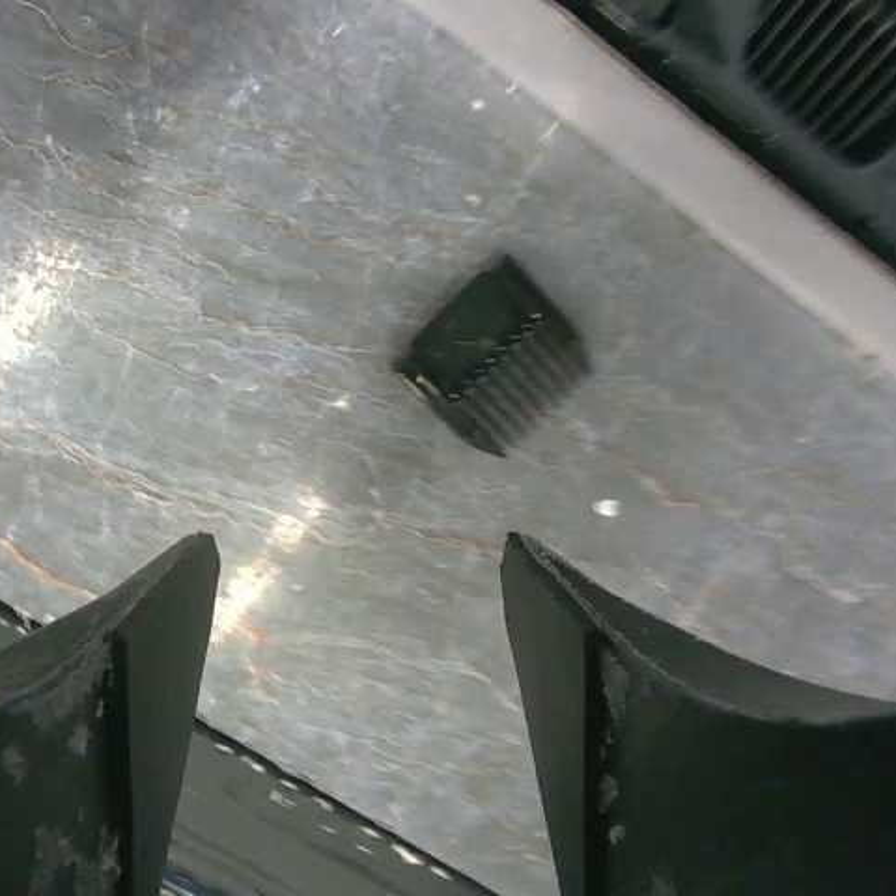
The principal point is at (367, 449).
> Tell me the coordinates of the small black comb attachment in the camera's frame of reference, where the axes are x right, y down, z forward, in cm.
[3.9, -2.9, 22.6]
